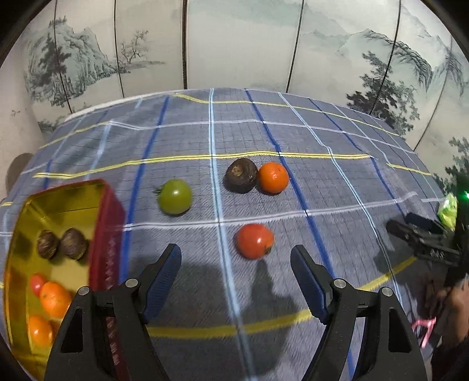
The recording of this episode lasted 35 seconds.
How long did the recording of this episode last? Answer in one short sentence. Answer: The recording lasted 35 seconds.
The dark brown fruit at 241,175 less wide than 80 millimeters? Yes or no? Answer: Yes.
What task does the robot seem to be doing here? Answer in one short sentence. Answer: It seems to be sorting or collecting small round fruit-like items between the table and a container.
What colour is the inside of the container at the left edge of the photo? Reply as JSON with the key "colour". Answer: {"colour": "yellow"}
Let's figure out how wide the orange at 273,177 is. Give it in mm. Answer in a sentence. Answer: It's about 39 millimeters across.
Is the width of the red tomato at 255,240 above 60 millimeters? Yes or no? Answer: No.
How much distance separates the camera from the green tomato at 175,196? Give it in mm. Answer in a sentence. Answer: It's about 171 millimeters away.
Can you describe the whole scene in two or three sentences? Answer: Several small round items lie on a table covered with a striped cloth, and more sit in a container on the left. Black gripper fingers reach in from the bottom of the view. Behind the table stand pale panels painted with faint landscapes and branches.
